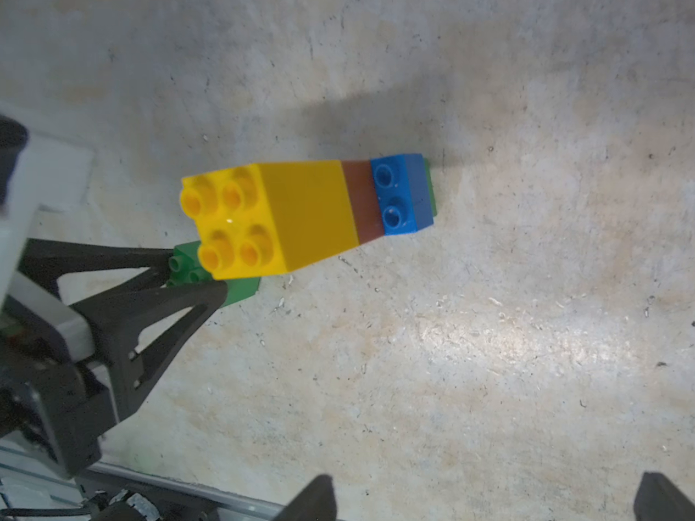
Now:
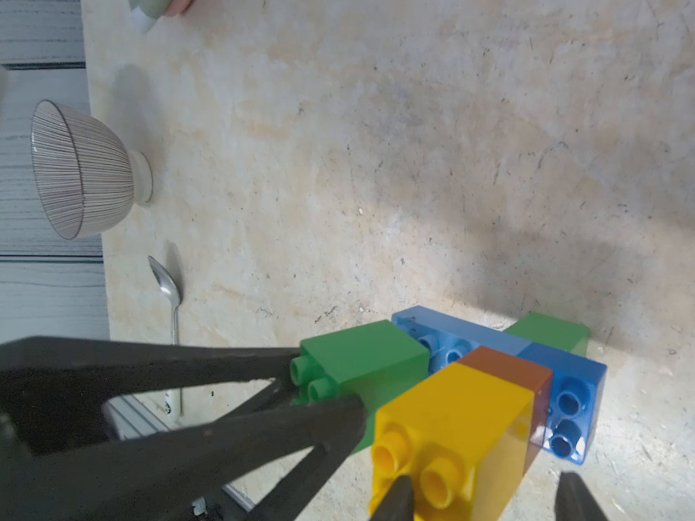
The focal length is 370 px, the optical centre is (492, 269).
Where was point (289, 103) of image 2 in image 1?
[98, 54]
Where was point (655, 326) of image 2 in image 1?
[472, 133]
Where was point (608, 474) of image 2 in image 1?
[480, 280]
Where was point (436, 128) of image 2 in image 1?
[246, 25]
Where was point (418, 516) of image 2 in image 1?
moved
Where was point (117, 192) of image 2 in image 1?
out of view
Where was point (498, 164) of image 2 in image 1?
[309, 39]
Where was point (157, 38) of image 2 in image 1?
out of view
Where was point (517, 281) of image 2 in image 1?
[359, 144]
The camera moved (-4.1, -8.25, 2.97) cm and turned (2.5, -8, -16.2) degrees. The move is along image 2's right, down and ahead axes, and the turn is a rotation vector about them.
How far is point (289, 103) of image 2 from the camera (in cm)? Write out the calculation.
Same point in image 1: (98, 54)
Lens distortion: small, but non-square pixels can throw off triangulation
Depth ~ 27.4 cm
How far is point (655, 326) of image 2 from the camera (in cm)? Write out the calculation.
Same point in image 1: (472, 133)
Lens distortion: small, but non-square pixels can throw off triangulation
Depth ~ 17.4 cm
